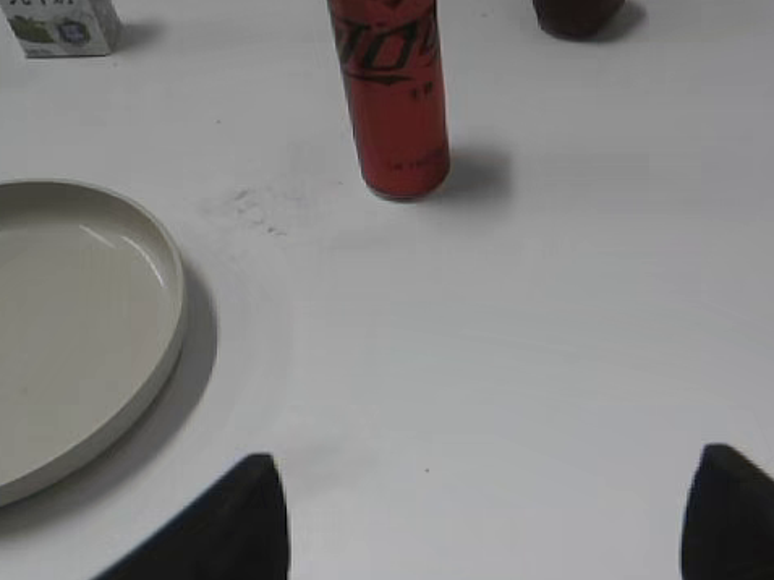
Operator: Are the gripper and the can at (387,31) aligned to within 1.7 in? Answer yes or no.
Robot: No
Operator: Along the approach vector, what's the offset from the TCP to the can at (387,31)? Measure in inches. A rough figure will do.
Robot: 13
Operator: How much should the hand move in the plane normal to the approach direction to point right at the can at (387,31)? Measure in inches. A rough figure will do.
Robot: 2 to the left; 2 up
